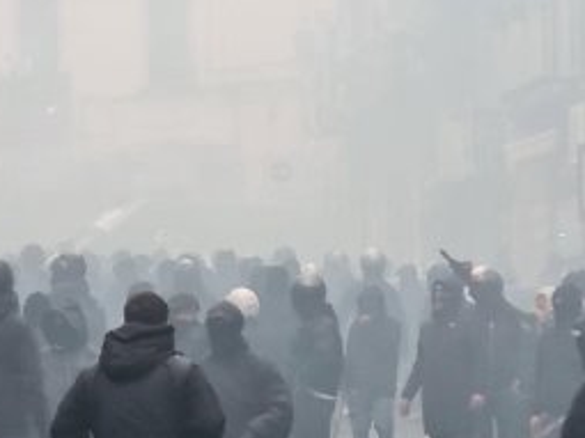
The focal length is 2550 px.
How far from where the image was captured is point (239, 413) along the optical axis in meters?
11.4

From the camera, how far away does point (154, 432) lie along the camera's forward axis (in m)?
8.46

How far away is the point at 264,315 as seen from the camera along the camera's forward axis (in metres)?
19.5

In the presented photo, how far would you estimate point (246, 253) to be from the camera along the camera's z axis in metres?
49.5

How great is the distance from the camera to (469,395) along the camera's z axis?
1666 cm

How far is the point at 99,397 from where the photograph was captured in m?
8.54

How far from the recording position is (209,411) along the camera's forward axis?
8466mm

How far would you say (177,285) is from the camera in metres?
24.0

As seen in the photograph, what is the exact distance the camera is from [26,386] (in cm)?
1228
